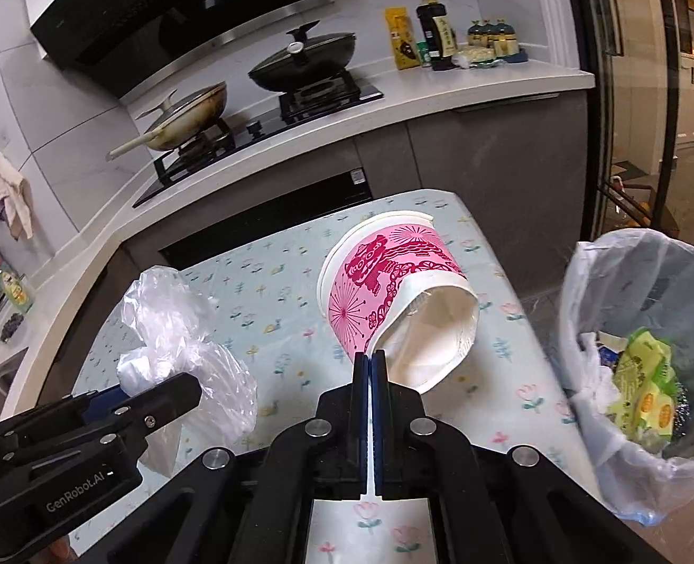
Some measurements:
From the camera, the spot at pixel 156,80 is more distant than the spot at pixel 149,311 by 75.7 cm.
Comparing how far the spot at pixel 281,40 and the spot at pixel 590,125 are from the camera, the farther is the spot at pixel 281,40.
Of the spot at pixel 156,441 and the spot at pixel 167,199, the one nearer the lens is the spot at pixel 156,441.
The range from the camera to the spot at pixel 481,162 is 69.8 cm.
Between the spot at pixel 156,441 and the spot at pixel 481,162, the distance is 79.1 cm.
